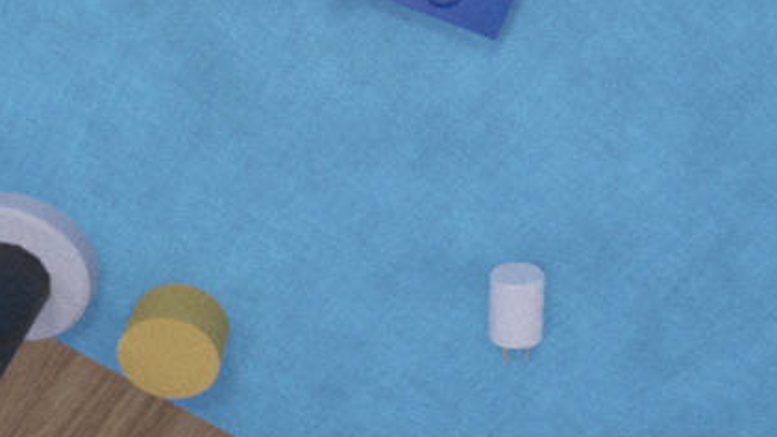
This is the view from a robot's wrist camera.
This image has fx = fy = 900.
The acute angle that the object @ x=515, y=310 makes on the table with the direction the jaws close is 86 deg.
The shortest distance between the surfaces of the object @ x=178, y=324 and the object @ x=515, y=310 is 16.0 centimeters.
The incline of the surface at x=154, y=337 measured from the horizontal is 0 deg.
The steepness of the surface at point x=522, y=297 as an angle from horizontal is 3 deg.
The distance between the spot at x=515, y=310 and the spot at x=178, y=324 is 19.2 centimeters.
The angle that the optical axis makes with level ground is 62 deg.
